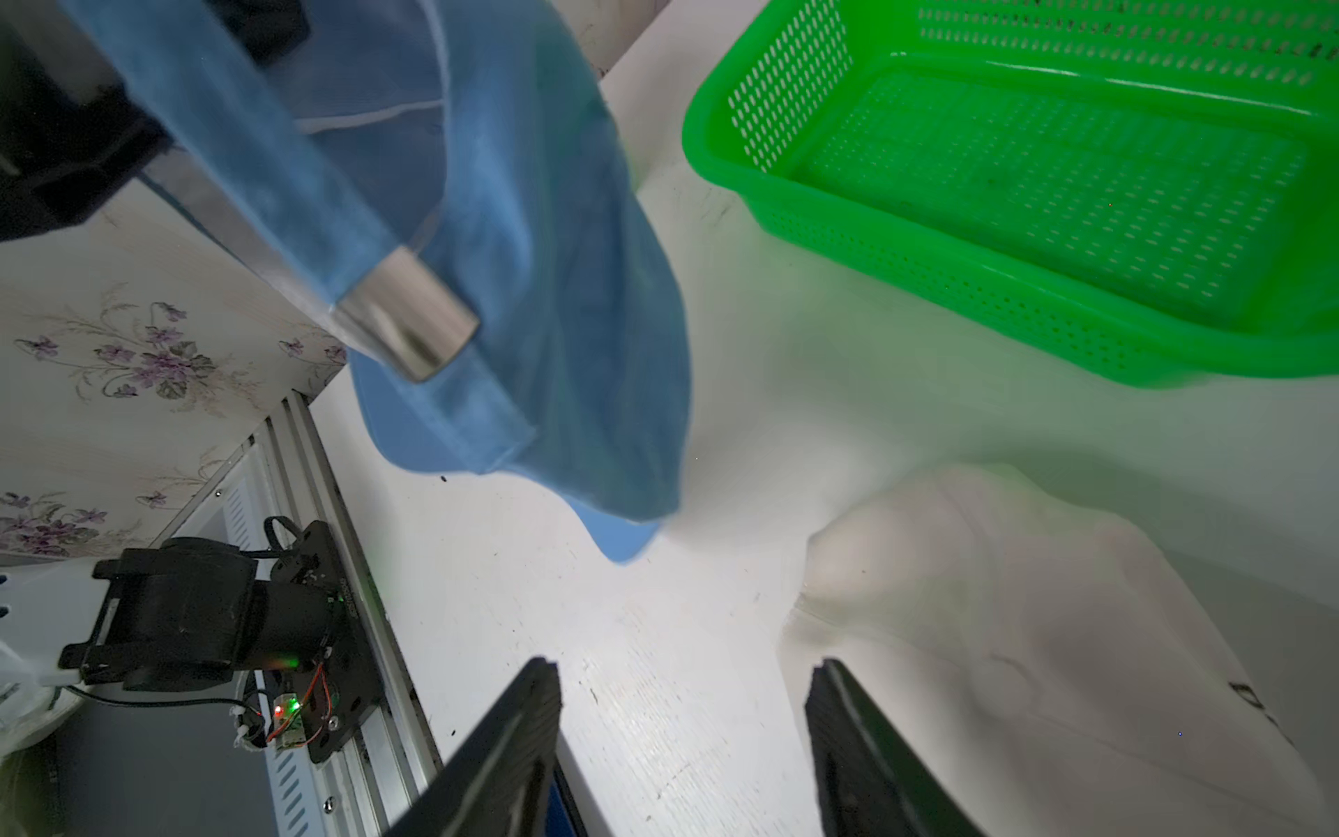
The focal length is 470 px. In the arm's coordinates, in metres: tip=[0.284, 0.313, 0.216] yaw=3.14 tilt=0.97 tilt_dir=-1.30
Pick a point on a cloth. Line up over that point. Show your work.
Cloth: pixel (1025, 637)
Spot straight below the gripper: (809, 669)
Gap right in the picture: about 0.081 m
Gap up in the picture: about 0.011 m
Picture right, in the arm's axes = (cos(yaw), sin(yaw)) = (cos(3.14), sin(3.14)) = (-1.000, 0.002)
Picture up, in the arm's axes = (-sin(yaw), cos(yaw)) = (-0.002, -1.000)
Move = gap right * picture right + gap up * picture up = 0.081 * (-1.000, 0.002) + 0.011 * (-0.002, -1.000) = (-0.081, -0.011) m
Target = tip + move = (0.284, 0.313) + (-0.081, -0.011) = (0.203, 0.302) m
Length of the move = sqrt((-0.081)^2 + (-0.011)^2) = 0.082 m
Already lined up (within 0.02 m)? 0.082 >= 0.02, so no
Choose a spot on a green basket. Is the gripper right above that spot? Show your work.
Green basket: pixel (1071, 164)
Spot straight below the gripper: (809, 669)
Gap right in the picture: about 0.208 m
Gap up in the picture: about 0.290 m
Picture right, in the arm's axes = (cos(yaw), sin(yaw)) = (cos(3.14), sin(3.14)) = (-1.000, 0.002)
Picture up, in the arm's axes = (-sin(yaw), cos(yaw)) = (-0.002, -1.000)
Move = gap right * picture right + gap up * picture up = 0.208 * (-1.000, 0.002) + 0.290 * (-0.002, -1.000) = (-0.209, -0.290) m
Target = tip + move = (0.284, 0.313) + (-0.209, -0.290) = (0.075, 0.023) m
Length of the move = sqrt((-0.209)^2 + (-0.290)^2) = 0.357 m
Lined up (within 0.02 m)? 0.357 >= 0.02, so no
